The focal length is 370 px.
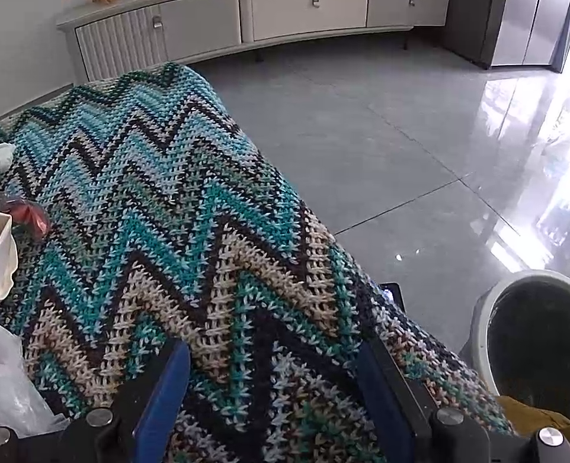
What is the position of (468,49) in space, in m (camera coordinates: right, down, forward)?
(0.982, -0.985, 1.595)

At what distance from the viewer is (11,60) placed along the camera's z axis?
1.016 m

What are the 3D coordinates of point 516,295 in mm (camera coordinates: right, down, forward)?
(301, 78, 398)

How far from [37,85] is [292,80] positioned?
105.2 cm

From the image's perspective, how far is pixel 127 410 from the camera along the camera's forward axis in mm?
74

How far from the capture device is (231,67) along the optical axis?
143.0cm

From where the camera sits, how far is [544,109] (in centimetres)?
134.9

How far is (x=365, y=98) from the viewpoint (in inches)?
48.49

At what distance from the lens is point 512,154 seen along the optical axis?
1041 mm

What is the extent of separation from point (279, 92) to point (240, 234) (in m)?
1.206

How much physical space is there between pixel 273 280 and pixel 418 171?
2.981 feet

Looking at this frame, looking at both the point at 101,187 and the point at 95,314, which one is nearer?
the point at 95,314

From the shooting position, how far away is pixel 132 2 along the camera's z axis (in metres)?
0.938

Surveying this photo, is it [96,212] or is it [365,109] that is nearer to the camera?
[96,212]

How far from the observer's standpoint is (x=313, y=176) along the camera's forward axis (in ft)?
3.010

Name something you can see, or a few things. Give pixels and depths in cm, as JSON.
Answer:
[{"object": "low white media cabinet", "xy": [256, 13], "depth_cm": 119.7}, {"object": "glossy grey tiled floor", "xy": [399, 150], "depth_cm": 101.0}]

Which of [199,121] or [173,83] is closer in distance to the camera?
[199,121]

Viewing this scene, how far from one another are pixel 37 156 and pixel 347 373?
0.760ft
